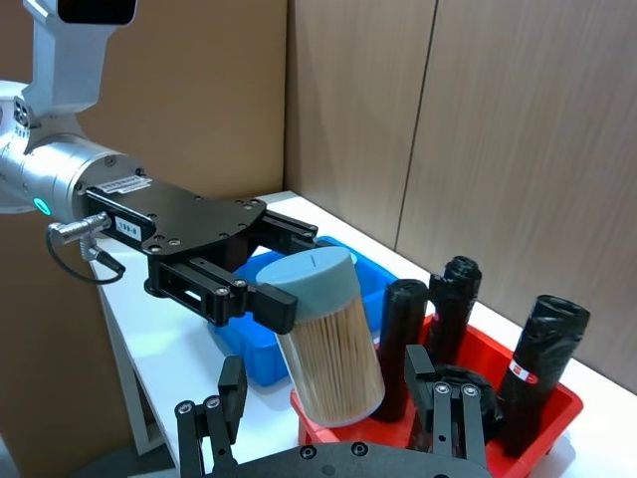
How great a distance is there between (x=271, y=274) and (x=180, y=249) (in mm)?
45

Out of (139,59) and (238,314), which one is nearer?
(238,314)

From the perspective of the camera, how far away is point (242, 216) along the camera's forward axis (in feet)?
0.749

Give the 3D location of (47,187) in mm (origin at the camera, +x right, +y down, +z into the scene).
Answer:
(-163, -31, 235)

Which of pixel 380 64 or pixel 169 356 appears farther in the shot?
pixel 380 64

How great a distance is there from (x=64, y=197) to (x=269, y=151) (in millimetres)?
762

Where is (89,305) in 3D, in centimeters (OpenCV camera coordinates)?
(-47.0, 13.6, 80.4)

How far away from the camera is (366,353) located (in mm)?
199

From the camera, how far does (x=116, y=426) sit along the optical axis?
38.66 inches

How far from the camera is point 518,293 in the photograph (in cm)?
58.8

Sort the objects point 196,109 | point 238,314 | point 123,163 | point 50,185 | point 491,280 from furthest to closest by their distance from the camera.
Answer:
1. point 196,109
2. point 491,280
3. point 123,163
4. point 50,185
5. point 238,314

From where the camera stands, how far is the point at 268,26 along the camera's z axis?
0.834m

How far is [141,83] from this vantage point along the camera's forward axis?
2.387ft

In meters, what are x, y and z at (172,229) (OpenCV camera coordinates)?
(-0.075, -0.005, 0.204)

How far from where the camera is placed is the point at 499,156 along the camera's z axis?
56.1 cm

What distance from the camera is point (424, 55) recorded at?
618 millimetres

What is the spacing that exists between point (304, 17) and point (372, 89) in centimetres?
24.5

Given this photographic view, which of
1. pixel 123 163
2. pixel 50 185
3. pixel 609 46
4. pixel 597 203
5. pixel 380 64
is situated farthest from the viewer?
pixel 380 64

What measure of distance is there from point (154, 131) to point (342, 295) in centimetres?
72.7

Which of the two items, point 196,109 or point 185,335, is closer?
point 185,335

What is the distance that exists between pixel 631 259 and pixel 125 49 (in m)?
0.828

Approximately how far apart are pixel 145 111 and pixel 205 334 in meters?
0.471

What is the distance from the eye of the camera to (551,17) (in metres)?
0.465
